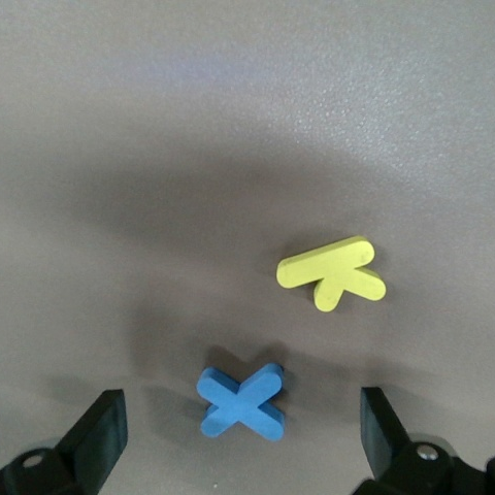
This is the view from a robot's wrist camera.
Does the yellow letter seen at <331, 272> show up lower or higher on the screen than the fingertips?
higher
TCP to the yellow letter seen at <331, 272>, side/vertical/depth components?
31 millimetres right, then 55 millimetres up, then 27 millimetres back
